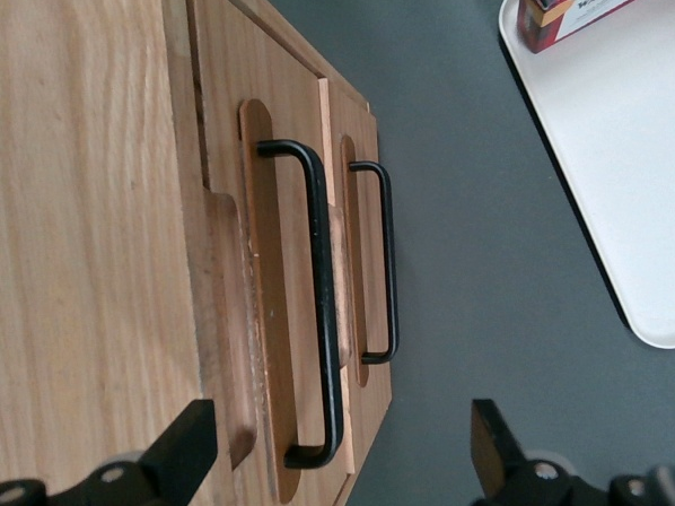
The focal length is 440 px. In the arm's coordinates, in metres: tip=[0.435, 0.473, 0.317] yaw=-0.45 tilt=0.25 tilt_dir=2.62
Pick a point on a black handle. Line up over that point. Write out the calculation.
Black handle: pixel (301, 455)
Where the gripper would land: (436, 272)
Gap right in the image ≈ -0.040 m
Gap up in the image ≈ -0.057 m
Image right, in the arm's axes = (cos(yaw), sin(yaw)) = (cos(-0.45), sin(-0.45)) = (0.900, -0.435)
Image up, in the arm's axes = (-sin(yaw), cos(yaw)) = (0.435, 0.900)
Move = gap right * image right + gap up * image up = -0.040 * (0.900, -0.435) + (-0.057) * (0.435, 0.900) = (-0.061, -0.034) m
Target = tip + move = (0.435, 0.473) + (-0.061, -0.034) = (0.374, 0.439) m
Length of the move = sqrt((-0.061)^2 + (-0.034)^2) = 0.070 m
Lined up already (within 0.02 m)? 0.070 >= 0.02, so no
